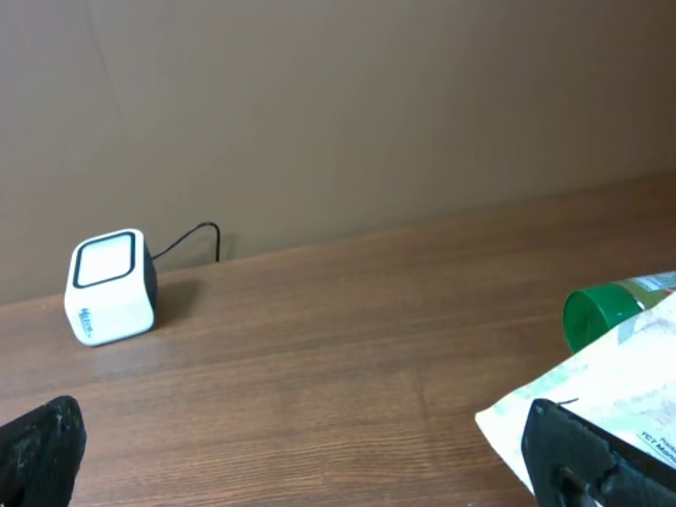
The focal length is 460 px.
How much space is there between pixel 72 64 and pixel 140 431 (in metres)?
0.449

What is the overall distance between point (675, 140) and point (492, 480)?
1.900 ft

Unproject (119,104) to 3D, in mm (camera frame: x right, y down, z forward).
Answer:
(-280, -190, 560)

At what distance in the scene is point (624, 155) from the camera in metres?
0.639

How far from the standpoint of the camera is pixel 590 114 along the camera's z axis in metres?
0.614

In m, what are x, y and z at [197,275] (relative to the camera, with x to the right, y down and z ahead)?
(-0.191, 0.030, 0.608)

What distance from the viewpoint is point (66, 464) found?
8.5cm

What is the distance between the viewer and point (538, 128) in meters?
0.617

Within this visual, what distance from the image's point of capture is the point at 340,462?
1.007 ft

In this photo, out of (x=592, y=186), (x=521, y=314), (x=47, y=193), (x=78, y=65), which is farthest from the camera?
(x=592, y=186)

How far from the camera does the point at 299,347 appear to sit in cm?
42.8

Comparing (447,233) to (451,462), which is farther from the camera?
(447,233)

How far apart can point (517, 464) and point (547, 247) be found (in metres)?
0.332

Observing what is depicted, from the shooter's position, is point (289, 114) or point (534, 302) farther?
point (289, 114)

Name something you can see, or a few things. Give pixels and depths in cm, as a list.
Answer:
- pouch (661, 380): 24.8 cm

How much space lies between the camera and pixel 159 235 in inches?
25.02

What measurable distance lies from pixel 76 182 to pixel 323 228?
344mm

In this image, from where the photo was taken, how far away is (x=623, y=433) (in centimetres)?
23.0
